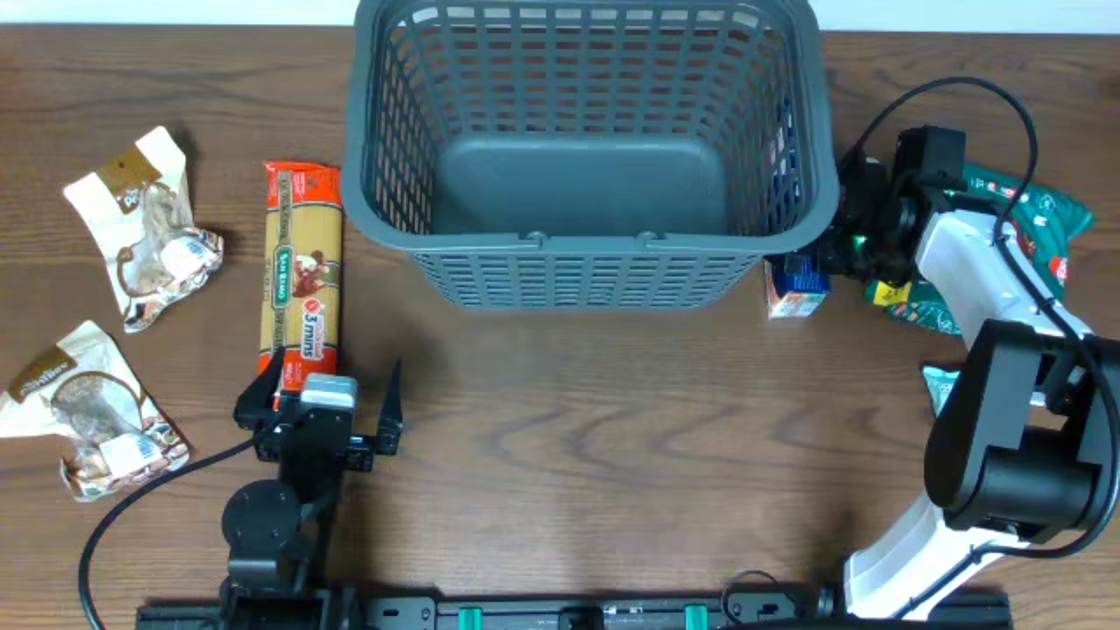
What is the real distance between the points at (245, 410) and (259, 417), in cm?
1.6
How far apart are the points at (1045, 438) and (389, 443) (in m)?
0.519
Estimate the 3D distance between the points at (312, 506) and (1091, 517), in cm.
56.2
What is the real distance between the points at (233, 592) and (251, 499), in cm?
10.0
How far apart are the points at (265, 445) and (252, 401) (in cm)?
4.1
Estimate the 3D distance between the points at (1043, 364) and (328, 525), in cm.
54.7
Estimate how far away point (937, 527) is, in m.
0.539
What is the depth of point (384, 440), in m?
0.728
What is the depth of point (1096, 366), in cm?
49.8
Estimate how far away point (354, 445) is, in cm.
69.3
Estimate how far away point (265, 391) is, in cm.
69.6
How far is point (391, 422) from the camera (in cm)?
71.0
